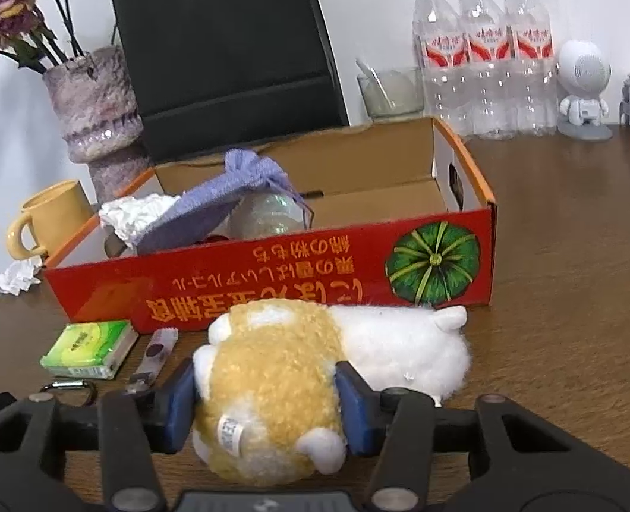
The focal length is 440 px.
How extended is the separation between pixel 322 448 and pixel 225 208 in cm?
25.7

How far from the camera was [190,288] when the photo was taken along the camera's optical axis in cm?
29.0

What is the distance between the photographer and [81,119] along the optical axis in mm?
520

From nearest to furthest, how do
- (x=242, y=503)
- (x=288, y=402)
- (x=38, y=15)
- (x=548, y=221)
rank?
1. (x=242, y=503)
2. (x=288, y=402)
3. (x=548, y=221)
4. (x=38, y=15)

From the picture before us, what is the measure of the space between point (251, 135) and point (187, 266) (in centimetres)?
29.3

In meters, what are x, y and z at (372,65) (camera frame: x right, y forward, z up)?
(0.085, 0.576, 0.264)

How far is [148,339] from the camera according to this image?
0.316 metres

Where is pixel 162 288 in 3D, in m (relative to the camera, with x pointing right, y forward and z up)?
(-0.105, 0.292, -0.022)

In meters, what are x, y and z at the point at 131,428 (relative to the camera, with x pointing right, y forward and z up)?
(-0.033, 0.072, -0.032)

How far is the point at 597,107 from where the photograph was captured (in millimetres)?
498

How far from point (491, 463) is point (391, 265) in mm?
204

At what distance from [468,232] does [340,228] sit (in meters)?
0.075

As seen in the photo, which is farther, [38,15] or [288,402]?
[38,15]

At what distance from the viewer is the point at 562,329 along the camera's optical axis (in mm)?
240

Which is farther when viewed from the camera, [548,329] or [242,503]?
[548,329]

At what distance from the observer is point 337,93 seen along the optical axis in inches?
19.46

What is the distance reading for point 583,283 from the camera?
0.270 metres

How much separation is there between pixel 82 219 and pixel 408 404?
0.564 meters

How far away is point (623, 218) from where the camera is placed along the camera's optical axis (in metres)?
0.327

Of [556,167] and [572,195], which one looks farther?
[556,167]

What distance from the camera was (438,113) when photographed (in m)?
0.543

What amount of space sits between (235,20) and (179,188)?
0.696 ft

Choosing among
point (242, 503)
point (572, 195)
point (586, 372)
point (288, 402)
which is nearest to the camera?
point (242, 503)
